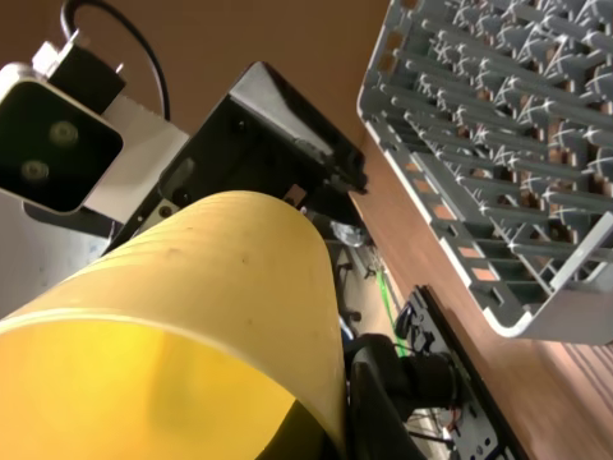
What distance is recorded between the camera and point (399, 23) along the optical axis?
0.573m

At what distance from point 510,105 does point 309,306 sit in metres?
0.454

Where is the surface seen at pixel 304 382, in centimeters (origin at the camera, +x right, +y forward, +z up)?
(0.0, 6.9, -2.5)

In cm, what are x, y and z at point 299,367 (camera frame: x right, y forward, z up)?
(-0.1, 7.1, -2.3)

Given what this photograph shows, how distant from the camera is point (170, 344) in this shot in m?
0.133

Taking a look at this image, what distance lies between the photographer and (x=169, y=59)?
69.6 centimetres

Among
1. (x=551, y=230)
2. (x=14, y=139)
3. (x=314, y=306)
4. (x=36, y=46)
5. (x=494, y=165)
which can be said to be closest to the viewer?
(x=314, y=306)

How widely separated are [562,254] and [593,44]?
0.607 feet

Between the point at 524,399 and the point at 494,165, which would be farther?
the point at 494,165

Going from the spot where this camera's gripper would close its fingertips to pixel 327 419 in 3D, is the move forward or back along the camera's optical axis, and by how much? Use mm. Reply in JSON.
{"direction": "back", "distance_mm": 28}

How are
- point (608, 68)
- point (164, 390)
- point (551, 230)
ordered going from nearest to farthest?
point (164, 390) < point (608, 68) < point (551, 230)

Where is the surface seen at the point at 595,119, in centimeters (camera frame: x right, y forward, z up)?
(24.2, 32.4, 9.3)

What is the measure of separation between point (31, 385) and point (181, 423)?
44mm

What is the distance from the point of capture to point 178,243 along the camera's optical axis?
9.4 centimetres

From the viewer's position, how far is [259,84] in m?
0.167

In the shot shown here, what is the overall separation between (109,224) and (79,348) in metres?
0.178

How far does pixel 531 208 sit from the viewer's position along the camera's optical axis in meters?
0.392

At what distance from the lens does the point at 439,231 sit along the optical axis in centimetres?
42.7

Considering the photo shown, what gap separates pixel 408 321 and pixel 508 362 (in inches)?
7.28

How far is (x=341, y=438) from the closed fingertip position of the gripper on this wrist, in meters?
0.027

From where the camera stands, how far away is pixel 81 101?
0.550ft

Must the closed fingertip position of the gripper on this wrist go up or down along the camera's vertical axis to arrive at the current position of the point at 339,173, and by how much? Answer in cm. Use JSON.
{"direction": "up", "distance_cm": 5.8}

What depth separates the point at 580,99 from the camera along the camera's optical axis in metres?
0.364

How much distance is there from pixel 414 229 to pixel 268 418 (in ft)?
1.862

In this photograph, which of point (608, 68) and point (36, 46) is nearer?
point (608, 68)

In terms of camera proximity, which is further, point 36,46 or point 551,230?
point 36,46

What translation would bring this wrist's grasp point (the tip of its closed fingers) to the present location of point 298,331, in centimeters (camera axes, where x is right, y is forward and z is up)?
(-1.0, -1.5, 1.5)
